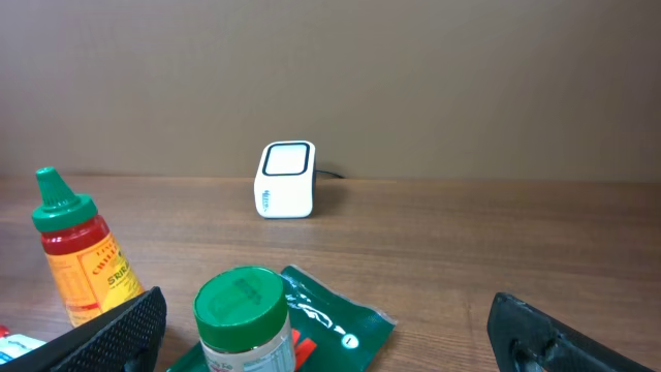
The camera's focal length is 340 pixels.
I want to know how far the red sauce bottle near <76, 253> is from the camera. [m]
About 0.255 metres.
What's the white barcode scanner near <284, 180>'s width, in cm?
About 9.3 centimetres.
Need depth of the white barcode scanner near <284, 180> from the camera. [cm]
About 50.8 centimetres.
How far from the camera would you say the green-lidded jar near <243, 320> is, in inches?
About 8.6 inches.
